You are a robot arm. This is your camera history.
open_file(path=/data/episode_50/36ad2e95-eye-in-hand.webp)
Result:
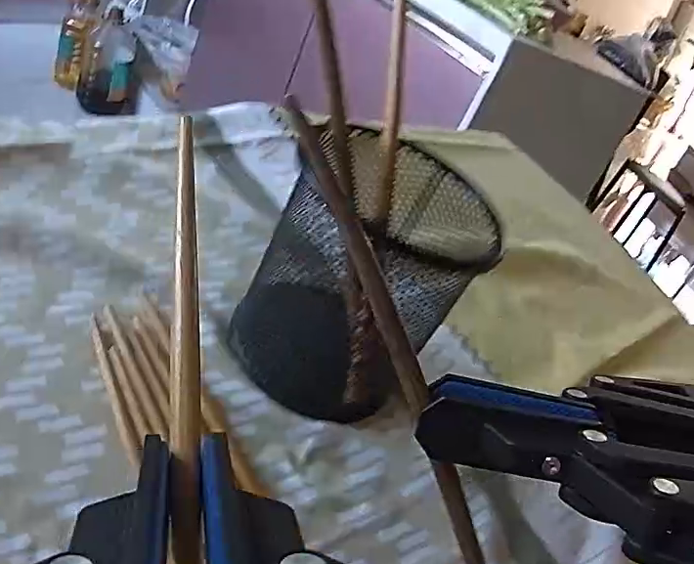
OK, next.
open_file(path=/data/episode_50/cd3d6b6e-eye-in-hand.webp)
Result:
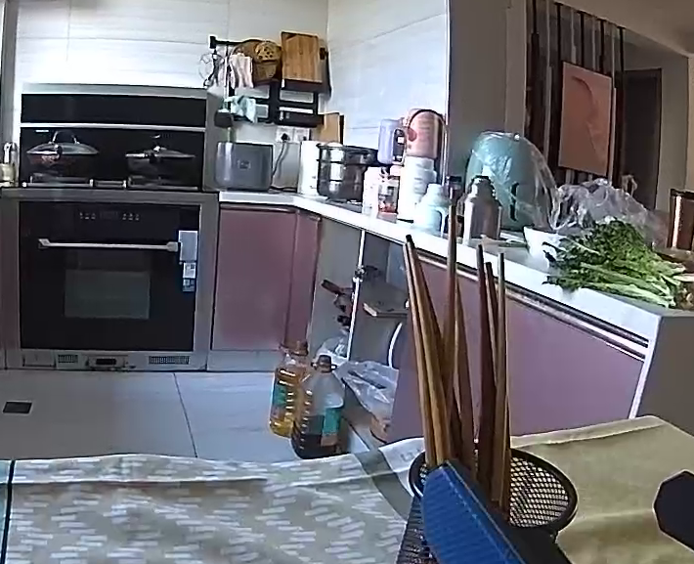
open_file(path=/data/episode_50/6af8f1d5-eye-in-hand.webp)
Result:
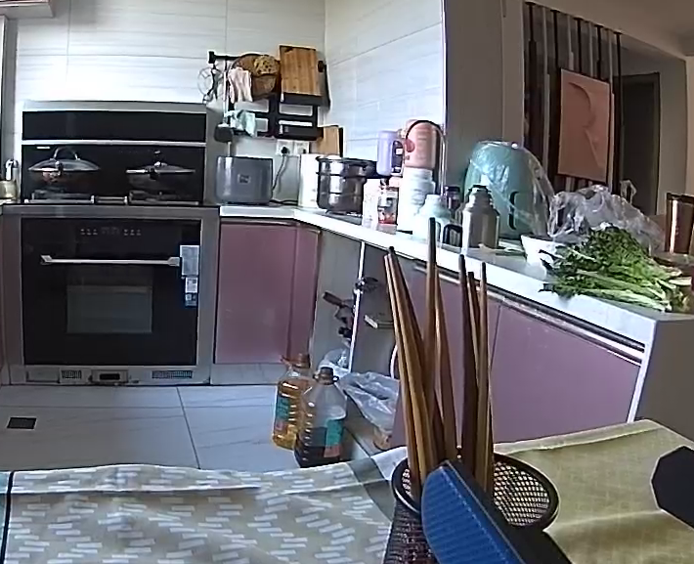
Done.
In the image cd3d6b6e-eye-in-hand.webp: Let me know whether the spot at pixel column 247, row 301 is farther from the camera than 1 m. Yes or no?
Yes
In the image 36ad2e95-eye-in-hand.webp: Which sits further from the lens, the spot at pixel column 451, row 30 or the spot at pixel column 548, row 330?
The spot at pixel column 451, row 30
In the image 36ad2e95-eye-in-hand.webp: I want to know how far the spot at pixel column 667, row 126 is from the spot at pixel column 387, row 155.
~6.657 m
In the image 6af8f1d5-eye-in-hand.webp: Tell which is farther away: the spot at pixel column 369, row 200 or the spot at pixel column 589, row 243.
The spot at pixel column 369, row 200
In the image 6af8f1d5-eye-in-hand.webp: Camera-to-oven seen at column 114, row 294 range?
~2.417 m
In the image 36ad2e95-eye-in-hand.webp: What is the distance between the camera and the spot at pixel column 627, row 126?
~1.250 m
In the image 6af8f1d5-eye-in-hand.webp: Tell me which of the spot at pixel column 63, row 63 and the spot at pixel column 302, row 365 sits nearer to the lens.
The spot at pixel column 302, row 365
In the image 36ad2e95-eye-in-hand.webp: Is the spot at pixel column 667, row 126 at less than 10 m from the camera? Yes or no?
Yes
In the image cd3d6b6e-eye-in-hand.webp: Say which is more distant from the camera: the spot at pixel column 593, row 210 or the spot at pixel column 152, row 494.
The spot at pixel column 593, row 210
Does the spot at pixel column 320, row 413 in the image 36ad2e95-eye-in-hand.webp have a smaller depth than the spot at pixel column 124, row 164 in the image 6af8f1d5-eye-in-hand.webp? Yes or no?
Yes
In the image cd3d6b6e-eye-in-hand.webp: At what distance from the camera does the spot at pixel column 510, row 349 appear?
~1.215 m
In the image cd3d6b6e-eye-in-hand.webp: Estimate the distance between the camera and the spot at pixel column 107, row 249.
~2.367 m
